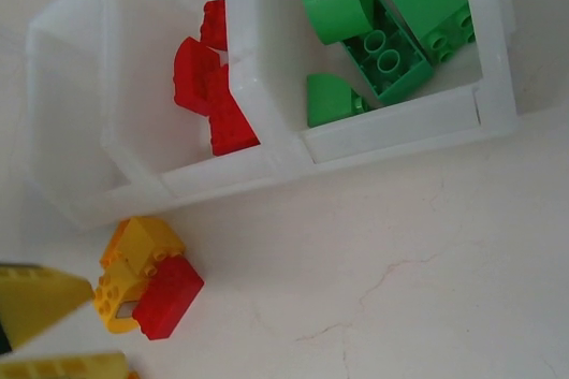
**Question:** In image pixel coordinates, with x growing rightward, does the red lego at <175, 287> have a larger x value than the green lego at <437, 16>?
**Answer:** no

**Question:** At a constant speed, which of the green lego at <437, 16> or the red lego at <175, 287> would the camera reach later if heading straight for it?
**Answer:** the red lego

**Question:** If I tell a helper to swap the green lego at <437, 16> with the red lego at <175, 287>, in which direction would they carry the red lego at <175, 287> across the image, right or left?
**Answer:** right

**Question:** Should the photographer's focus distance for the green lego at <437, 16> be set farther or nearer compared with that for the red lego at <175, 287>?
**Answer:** nearer

